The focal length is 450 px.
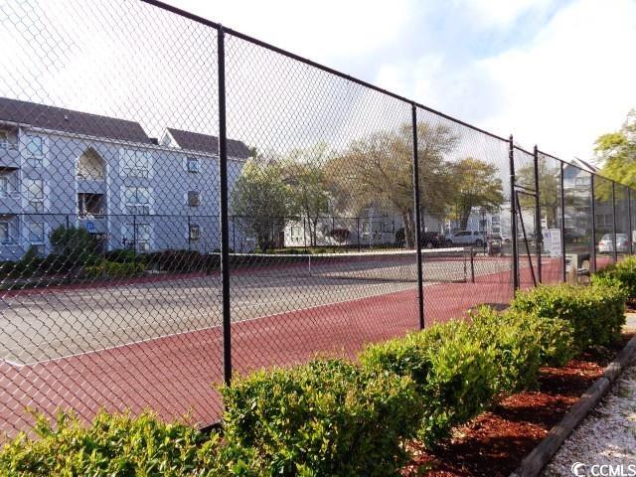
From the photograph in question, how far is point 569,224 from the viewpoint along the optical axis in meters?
10.0

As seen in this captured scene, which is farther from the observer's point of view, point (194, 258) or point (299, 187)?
point (194, 258)

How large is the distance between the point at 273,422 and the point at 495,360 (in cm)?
214

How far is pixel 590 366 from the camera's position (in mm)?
4898

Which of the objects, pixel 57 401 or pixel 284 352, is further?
pixel 284 352

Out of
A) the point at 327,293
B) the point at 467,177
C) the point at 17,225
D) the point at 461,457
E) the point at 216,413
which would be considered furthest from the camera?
the point at 327,293

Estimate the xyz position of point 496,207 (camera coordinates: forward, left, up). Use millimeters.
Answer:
(8555, -3416, 599)

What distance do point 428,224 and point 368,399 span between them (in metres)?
4.79

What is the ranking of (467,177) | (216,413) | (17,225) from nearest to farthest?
(216,413)
(17,225)
(467,177)

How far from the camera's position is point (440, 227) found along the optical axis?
286 inches

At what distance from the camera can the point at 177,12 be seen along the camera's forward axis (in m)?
2.75

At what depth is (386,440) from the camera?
7.13 ft

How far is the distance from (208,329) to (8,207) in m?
5.17

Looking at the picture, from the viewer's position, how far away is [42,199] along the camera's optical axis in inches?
120

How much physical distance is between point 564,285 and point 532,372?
104 inches

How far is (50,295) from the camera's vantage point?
13875 millimetres

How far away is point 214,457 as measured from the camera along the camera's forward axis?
1.79 m

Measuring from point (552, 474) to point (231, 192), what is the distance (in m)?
5.13

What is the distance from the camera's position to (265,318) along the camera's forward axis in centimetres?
905

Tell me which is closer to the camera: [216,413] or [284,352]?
[216,413]

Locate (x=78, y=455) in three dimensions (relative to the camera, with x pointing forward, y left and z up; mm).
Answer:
(1621, 871, -788)

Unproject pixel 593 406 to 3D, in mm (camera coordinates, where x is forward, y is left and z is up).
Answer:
(3947, -2437, -1488)

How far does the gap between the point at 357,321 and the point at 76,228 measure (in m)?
5.06
